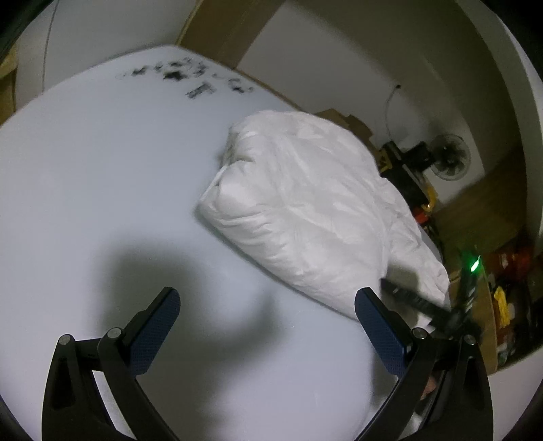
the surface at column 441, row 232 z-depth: 171.3 cm
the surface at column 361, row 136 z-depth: 135.0 cm
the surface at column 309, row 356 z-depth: 19.8 cm
